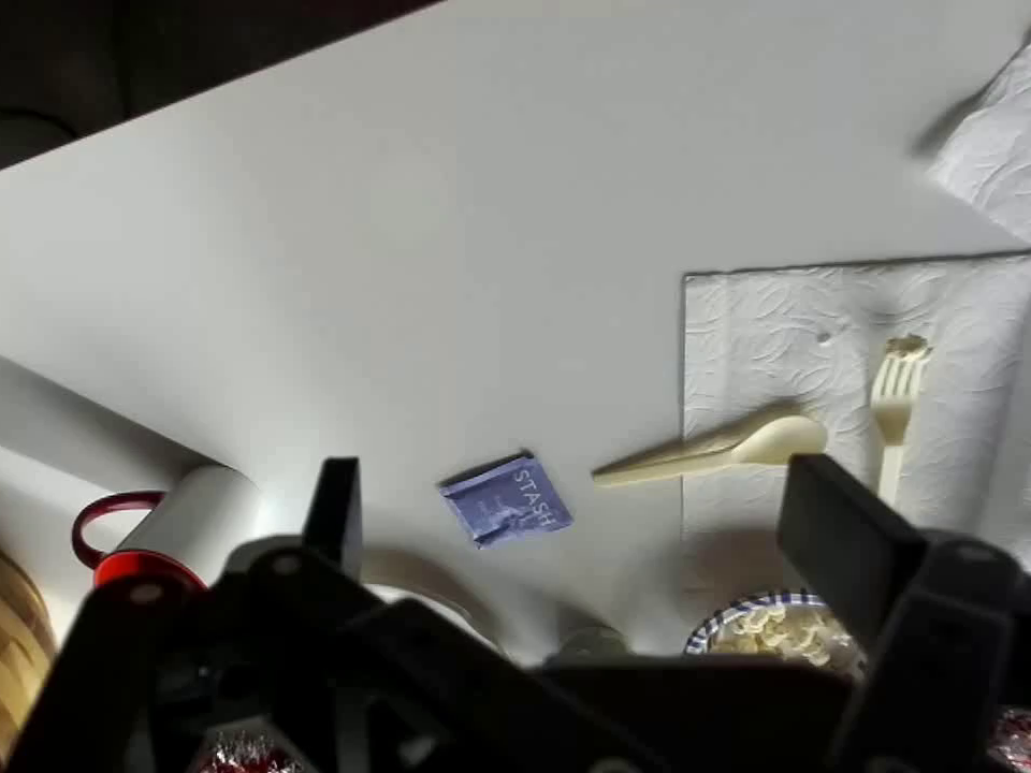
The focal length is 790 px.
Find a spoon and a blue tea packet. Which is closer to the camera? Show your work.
Spoon: pixel (717, 455), depth ≈ 50.1 cm
Blue tea packet: pixel (507, 500), depth ≈ 55.9 cm
Depths: 50.1 < 55.9
Answer: spoon
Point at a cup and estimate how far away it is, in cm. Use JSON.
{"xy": [195, 527], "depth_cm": 53.5}
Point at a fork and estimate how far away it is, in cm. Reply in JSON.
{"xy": [895, 402], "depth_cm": 46.1}
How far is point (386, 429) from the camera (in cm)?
55.5
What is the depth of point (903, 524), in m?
0.13
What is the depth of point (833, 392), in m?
0.47
